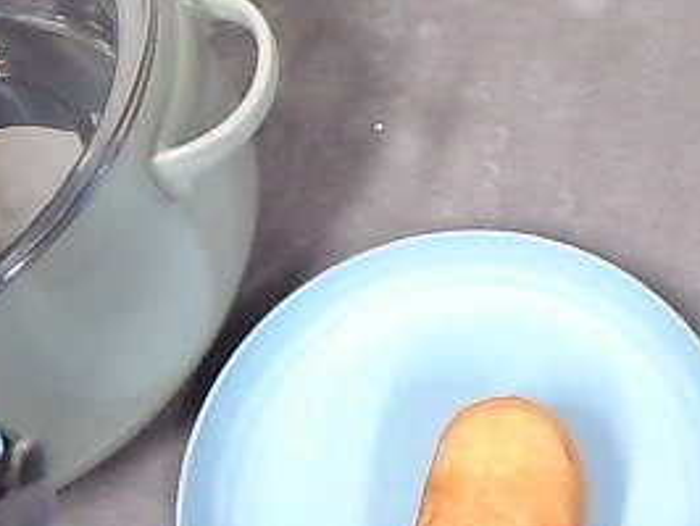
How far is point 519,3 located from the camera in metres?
0.531

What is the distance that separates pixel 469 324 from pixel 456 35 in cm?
14.6

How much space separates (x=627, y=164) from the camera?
1.581ft

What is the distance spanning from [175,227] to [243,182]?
0.158 ft

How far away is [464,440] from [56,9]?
0.777 ft

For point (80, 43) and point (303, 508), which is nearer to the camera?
point (303, 508)

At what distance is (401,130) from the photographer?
1.682 ft

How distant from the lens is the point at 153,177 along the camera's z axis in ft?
1.262

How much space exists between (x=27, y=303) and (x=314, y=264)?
0.151 metres

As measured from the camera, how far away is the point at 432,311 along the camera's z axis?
460 mm

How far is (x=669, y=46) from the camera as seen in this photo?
1.652ft

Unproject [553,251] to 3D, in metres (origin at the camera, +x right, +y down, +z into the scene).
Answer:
(0.077, -0.004, 0.443)

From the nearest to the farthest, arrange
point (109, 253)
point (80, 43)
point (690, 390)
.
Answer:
1. point (109, 253)
2. point (690, 390)
3. point (80, 43)

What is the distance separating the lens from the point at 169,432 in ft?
1.535

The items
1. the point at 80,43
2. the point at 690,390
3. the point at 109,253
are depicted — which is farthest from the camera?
the point at 80,43

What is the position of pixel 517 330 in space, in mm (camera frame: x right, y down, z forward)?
(64, 26, 451)

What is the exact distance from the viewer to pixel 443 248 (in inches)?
17.96

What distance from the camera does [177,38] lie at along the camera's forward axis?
401mm

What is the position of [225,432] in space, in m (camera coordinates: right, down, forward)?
(-0.046, 0.063, 0.444)

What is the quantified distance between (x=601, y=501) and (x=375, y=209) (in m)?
0.156

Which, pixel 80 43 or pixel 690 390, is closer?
pixel 690 390

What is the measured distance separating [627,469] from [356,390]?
106 millimetres
